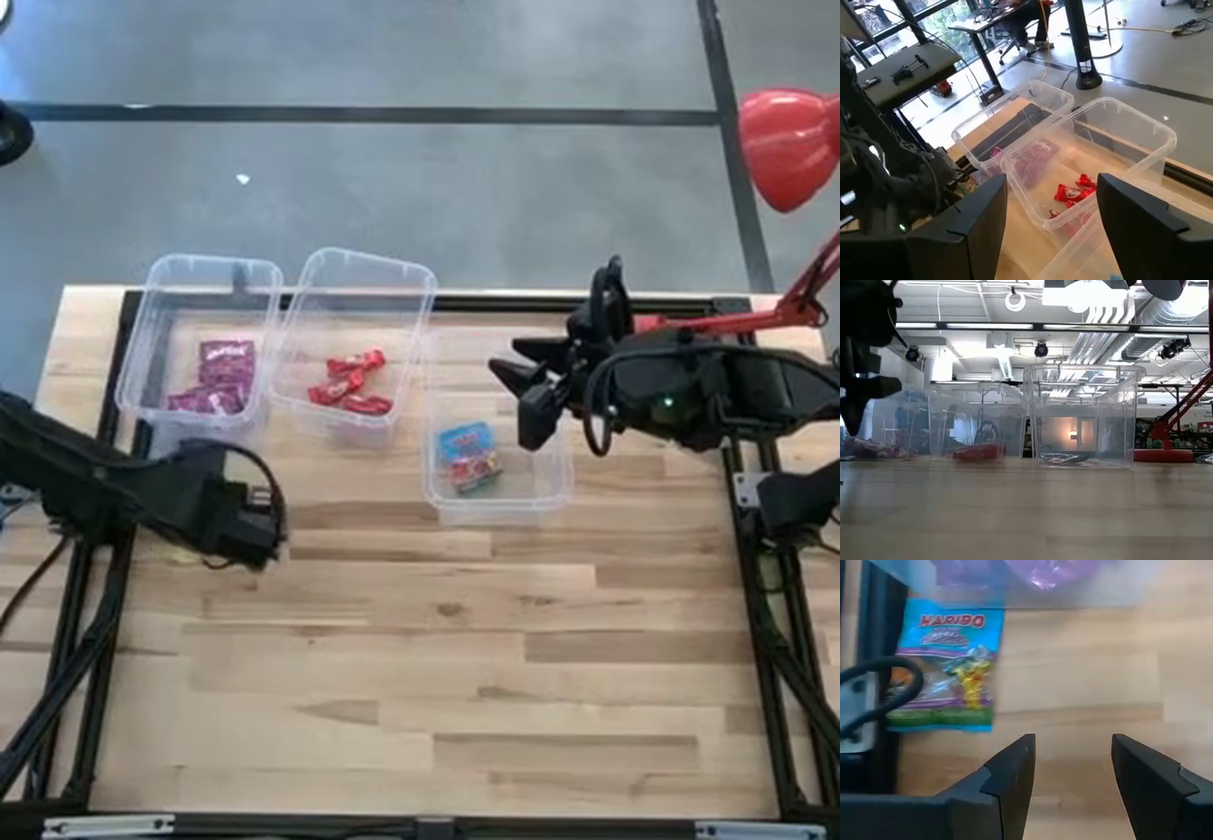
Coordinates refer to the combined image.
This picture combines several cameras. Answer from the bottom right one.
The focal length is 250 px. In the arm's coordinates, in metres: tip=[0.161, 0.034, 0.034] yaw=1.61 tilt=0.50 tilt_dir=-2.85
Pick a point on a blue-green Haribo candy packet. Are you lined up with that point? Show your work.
Blue-green Haribo candy packet: at (944, 665)
Going straight down, the gripper lands at: (1082, 743)
Error right in the image ≈ -0.092 m
Error up in the image ≈ 0.053 m
Image right, in the arm's axes = (cos(yaw), sin(yaw)) = (cos(1.61), sin(1.61)) = (-0.039, 0.999)
Image up, in the arm's axes = (-sin(yaw), cos(yaw)) = (-0.999, -0.039)
Move = error right × image right + error up × image up = -0.092 × (-0.039, 0.999) + 0.053 × (-0.999, -0.039) = (-0.049, -0.094) m
Goal = tip + move = (0.161, 0.034) + (-0.049, -0.094) = (0.112, -0.060) m
Length of the move = √((-0.049)² + (-0.094)²) = 0.106 m
Lined up (within 0.02 m)? 0.106 ≥ 0.02, so no
